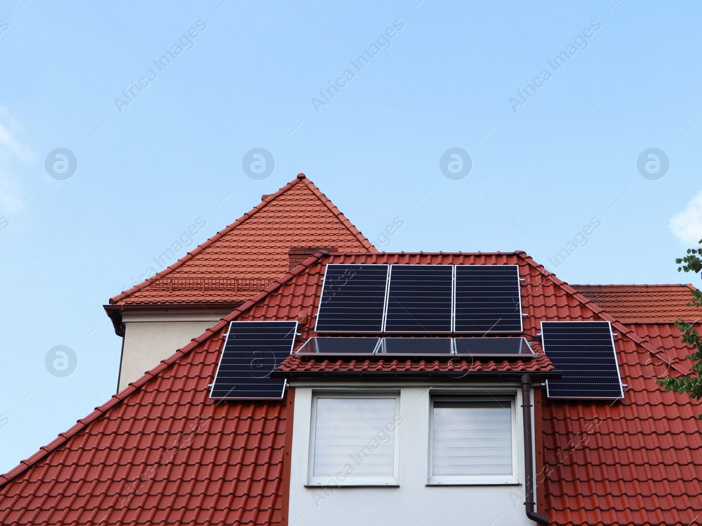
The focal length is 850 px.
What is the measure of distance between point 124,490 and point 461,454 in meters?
4.62

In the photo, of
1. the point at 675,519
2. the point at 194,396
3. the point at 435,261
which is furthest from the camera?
the point at 435,261

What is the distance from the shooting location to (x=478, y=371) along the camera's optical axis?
36.6ft

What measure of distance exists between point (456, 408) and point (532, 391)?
3.41 feet

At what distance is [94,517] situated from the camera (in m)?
11.3

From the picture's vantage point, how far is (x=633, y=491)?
36.3ft

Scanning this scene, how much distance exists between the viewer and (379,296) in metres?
14.5

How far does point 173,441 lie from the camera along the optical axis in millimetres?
12505

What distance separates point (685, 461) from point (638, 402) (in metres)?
1.30

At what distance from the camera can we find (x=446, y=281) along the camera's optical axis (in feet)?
48.9

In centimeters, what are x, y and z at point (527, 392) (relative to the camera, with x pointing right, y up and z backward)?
(230, -169, -1112)

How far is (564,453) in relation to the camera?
1175cm

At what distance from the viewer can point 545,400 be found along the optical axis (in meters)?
12.6

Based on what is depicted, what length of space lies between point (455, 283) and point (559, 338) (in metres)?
2.09

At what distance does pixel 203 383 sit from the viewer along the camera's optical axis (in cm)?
1364

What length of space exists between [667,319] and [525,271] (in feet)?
16.7

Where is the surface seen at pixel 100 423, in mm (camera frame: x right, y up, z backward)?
(-3822, -2451, -13093)

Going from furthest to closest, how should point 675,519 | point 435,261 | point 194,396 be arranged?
1. point 435,261
2. point 194,396
3. point 675,519

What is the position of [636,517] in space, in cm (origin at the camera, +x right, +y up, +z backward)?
(357, -319, -1068)

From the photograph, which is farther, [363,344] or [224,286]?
[224,286]

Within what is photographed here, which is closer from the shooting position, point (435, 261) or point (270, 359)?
point (270, 359)

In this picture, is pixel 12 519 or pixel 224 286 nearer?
pixel 12 519

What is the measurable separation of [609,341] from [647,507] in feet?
11.2
